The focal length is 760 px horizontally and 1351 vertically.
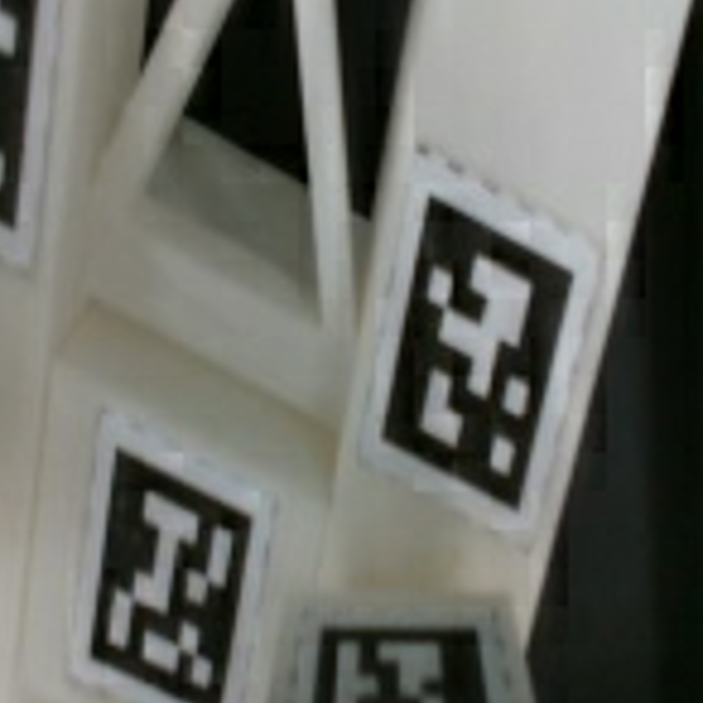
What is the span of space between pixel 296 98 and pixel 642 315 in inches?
3.77

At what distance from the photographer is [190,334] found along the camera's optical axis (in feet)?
0.355

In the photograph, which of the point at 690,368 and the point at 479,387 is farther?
the point at 690,368

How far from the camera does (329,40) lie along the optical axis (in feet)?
0.333

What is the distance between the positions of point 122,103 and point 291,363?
0.034m

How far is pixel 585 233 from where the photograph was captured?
96 mm

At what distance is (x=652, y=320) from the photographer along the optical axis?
20.1cm

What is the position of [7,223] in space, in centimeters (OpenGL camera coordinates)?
(-4.4, 0.9, -9.8)

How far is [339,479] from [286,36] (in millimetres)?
105

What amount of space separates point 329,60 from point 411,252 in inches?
0.73

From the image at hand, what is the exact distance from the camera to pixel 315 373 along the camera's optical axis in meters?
0.108

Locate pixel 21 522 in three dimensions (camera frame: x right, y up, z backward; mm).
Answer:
(-45, -13, -104)

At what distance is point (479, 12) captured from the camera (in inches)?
3.62

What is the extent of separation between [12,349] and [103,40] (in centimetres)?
2.6

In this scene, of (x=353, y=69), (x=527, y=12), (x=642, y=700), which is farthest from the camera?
(x=642, y=700)

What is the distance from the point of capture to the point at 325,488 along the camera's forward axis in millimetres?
104

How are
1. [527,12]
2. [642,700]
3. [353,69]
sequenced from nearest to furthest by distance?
[527,12] < [353,69] < [642,700]

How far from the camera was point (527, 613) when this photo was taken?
0.343 feet

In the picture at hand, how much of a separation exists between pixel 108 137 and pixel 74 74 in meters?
0.013

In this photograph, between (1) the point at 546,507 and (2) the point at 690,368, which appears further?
(2) the point at 690,368

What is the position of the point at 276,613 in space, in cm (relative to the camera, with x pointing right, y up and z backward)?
(-1.1, -2.1, -10.7)

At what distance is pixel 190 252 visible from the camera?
0.107 meters

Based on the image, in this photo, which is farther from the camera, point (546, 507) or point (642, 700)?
point (642, 700)
